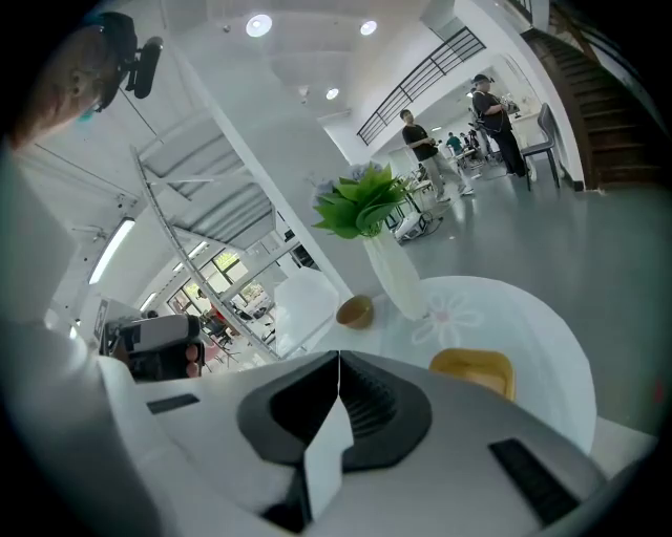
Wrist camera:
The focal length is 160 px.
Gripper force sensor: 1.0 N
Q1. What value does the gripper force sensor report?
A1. The gripper force sensor reports 1.0 N.

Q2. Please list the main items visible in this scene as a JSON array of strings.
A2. ["round white table", "white vase", "green leaves", "small brown bowl", "yellow tray", "chair", "staircase", "black railing", "ceiling lights", "people"]

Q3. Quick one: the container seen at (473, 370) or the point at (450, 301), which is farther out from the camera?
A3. It's the point at (450, 301).

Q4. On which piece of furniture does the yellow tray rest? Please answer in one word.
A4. Table

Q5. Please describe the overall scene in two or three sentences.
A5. The image shows a bright indoor space with white walls and a grey floor, viewed at a tilted angle through a wide-angle lens. Several furnishings stand in the room, and a staircase rises at the right. People are visible in the background, and part of a person wearing dark headgear appears at the upper left.

